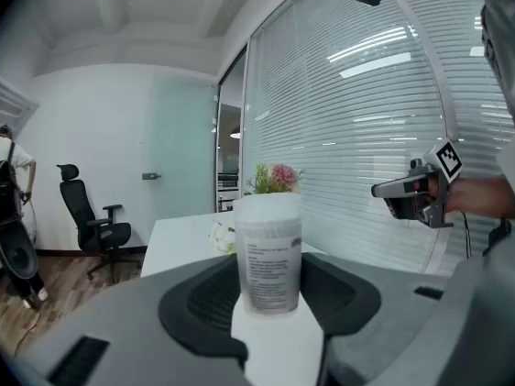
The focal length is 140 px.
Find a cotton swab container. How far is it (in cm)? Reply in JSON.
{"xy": [269, 254], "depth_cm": 7.6}
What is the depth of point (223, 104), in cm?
210.0
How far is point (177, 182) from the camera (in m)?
1.534
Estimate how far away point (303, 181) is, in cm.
60.2
